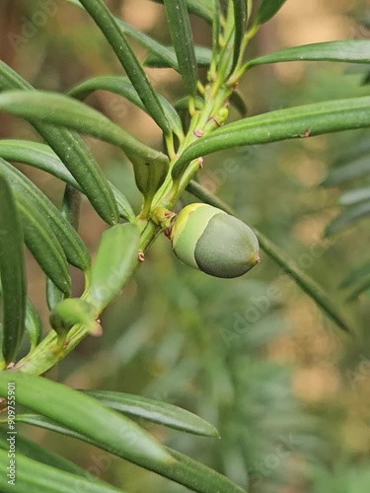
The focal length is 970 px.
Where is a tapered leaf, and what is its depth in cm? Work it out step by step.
Location: (282, 262)
Edge pixels: (191, 181), (351, 329)
Size in pixels = sqrt((351 - 191)**2 + (329 - 181)**2) = 218 px
True size ~ 1.9 cm
Distance from the camera = focal length * true size / size in pixels = 970 * 1.9 / 218 = 8.5 cm
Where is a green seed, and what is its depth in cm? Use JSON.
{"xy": [214, 242], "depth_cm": 7.1}
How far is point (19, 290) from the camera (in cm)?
6.3
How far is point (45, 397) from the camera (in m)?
0.061
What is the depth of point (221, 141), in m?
0.070
